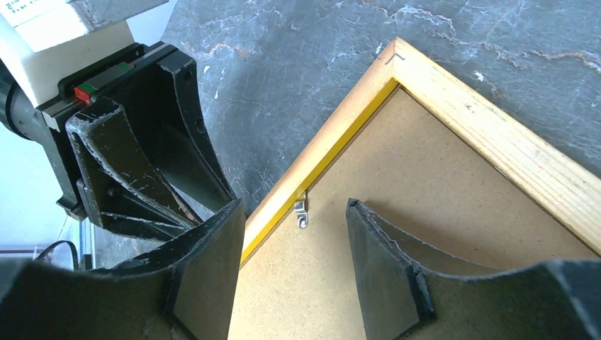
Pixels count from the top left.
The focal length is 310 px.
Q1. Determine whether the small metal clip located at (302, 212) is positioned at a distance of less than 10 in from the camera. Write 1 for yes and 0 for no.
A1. 1

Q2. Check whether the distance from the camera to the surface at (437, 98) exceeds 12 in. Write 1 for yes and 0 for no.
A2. 0

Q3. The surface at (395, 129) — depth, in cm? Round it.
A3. It's about 15 cm away.

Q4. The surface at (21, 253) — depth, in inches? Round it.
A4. Approximately 28 in.

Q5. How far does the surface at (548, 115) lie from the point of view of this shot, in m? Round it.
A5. Maybe 0.11 m.

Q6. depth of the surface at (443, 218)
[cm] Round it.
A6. Close to 13 cm.

